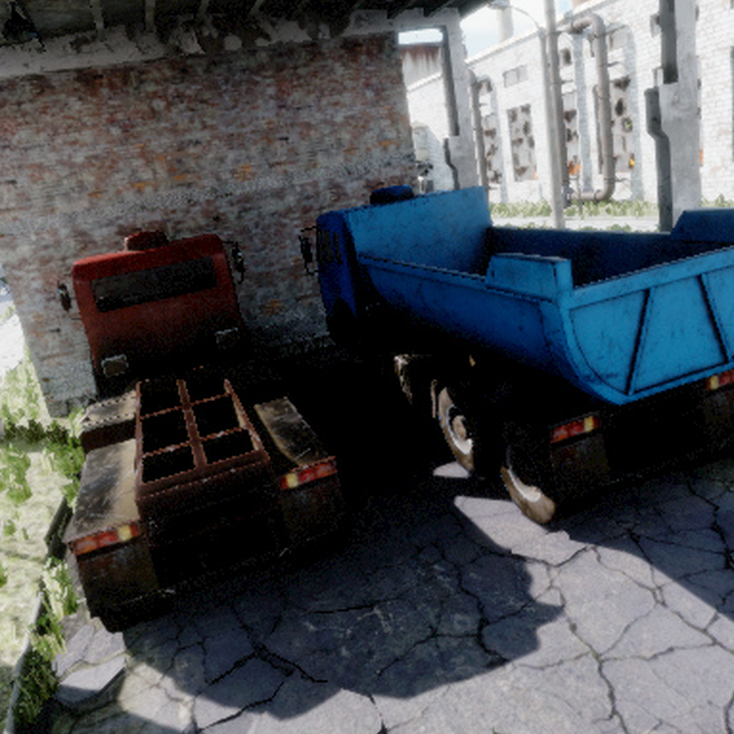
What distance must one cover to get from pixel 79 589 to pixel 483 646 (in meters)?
5.07

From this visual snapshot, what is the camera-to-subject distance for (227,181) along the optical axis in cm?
1489

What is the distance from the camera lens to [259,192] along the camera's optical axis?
1523 centimetres

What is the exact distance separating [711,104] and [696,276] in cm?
2857

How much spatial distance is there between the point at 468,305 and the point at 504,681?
4183 mm

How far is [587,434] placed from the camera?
684cm

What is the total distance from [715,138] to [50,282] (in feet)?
98.3

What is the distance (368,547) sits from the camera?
25.1 ft

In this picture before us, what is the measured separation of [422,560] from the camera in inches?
286

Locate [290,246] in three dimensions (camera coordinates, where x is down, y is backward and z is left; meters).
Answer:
(-3.20, -15.83, 2.05)

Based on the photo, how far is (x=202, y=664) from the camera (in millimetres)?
6227

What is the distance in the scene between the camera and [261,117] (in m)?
14.8

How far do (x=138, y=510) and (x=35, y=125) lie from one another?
1110cm

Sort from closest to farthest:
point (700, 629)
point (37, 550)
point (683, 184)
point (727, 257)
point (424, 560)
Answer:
point (700, 629), point (727, 257), point (424, 560), point (37, 550), point (683, 184)

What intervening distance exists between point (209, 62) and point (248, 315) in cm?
621

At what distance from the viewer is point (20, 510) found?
986 cm

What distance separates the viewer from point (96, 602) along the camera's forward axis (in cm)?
619

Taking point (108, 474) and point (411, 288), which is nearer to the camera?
point (108, 474)

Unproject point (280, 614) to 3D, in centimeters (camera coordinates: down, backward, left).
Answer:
(264, -675, 95)

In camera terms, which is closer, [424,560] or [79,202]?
[424,560]

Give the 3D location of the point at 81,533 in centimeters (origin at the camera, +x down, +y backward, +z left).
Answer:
(170, -633, 297)

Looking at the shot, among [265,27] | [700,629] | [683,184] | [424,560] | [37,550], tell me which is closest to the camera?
[700,629]

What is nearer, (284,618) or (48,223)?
(284,618)
